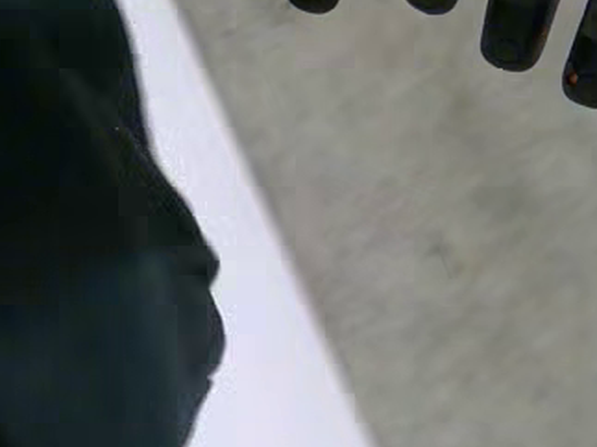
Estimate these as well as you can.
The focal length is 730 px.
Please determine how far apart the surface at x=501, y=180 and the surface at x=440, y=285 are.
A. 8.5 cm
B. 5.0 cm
A.
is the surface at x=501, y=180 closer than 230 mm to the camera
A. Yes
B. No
B.
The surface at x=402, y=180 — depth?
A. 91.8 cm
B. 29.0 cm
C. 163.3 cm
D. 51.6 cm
D.
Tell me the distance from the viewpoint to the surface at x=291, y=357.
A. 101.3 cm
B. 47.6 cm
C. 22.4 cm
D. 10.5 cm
B.
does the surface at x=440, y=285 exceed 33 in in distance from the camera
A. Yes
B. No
B.
